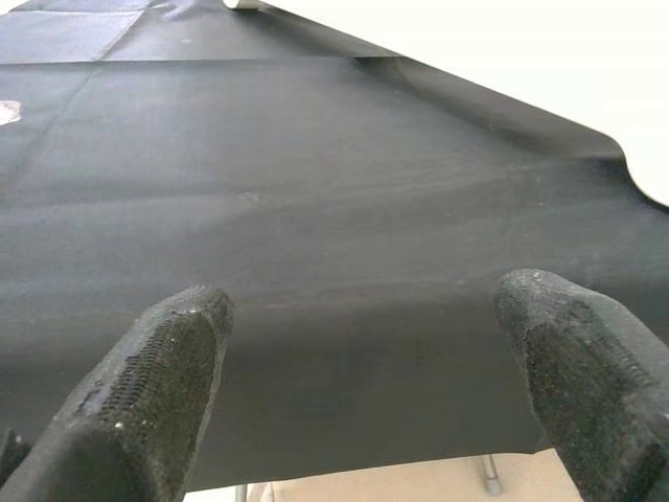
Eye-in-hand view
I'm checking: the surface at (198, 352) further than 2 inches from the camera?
Yes

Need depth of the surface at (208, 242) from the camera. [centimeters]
22.6 centimeters

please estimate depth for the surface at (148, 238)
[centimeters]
22.6 centimeters

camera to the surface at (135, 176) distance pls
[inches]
10.5 inches

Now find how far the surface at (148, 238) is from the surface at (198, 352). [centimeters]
16.9 centimeters

